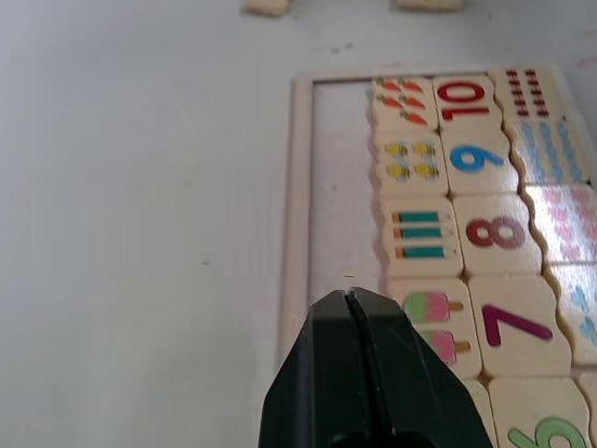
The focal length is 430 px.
Considering only the image's vertical axis, the way the puzzle board near column 449, row 188 lies from the tile is up.
To reach the horizontal middle of the picture, the puzzle board near column 449, row 188 must slide left.
To be in the horizontal centre of the wrist-camera image, the tile would need to be nudged to the left.
